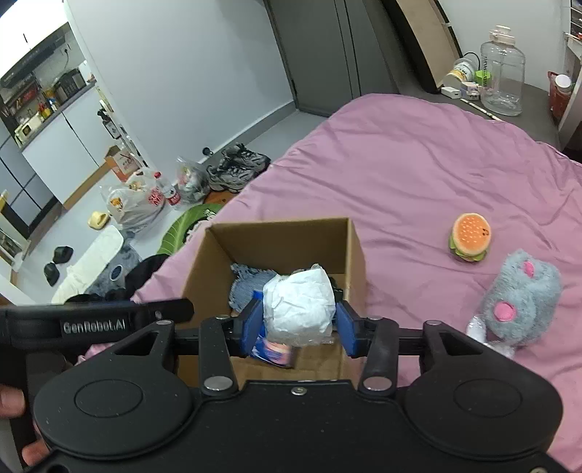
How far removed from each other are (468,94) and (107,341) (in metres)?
0.80

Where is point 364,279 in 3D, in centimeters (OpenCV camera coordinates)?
(6.5, 3.9, 26.3)

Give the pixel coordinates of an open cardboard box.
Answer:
(359, 255)

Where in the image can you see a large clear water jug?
[501,69]

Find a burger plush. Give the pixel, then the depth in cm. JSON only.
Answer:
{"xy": [469, 235], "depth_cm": 26.7}

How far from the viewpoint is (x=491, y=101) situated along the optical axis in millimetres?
471

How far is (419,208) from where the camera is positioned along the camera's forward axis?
1.103 feet

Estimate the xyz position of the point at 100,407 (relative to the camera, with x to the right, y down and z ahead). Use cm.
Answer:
(-4.2, 3.6, 3.8)

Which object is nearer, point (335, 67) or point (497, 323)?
point (497, 323)

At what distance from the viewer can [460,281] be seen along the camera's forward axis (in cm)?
25.8

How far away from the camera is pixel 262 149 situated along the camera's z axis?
4.540 feet

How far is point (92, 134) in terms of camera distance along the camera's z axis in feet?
5.39

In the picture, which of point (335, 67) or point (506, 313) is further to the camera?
point (335, 67)

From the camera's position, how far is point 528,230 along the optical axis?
26.0cm

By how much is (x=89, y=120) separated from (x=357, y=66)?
2055 millimetres

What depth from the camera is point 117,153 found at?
1.37m

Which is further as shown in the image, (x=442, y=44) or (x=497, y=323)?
(x=442, y=44)

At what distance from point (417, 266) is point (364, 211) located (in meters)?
0.11

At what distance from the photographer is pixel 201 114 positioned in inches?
47.17

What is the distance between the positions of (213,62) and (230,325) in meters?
1.40
